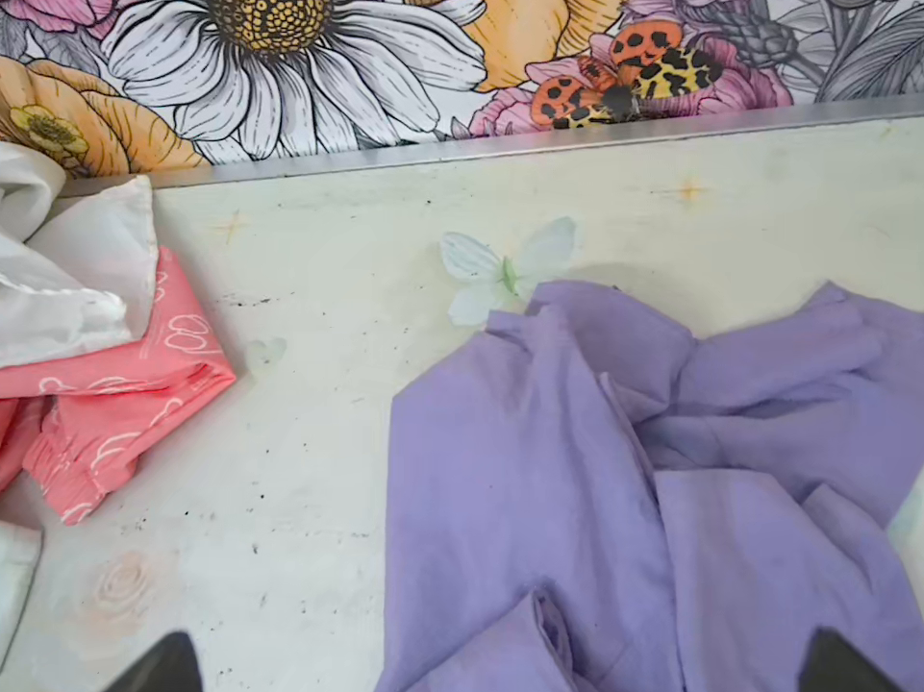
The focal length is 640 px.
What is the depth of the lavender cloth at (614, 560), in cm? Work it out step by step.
True size ≈ 26.1 cm
Edges: (387, 544), (906, 581)
Size in pixels = √((906 − 387)² + (581 − 544)²) = 520 px
Distance from the camera = focal length × true size ÷ size in pixels = 640 × 26.1 ÷ 520 = 32.1 cm
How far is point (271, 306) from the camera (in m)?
0.499
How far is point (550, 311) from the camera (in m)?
0.354
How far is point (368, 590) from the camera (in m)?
0.375
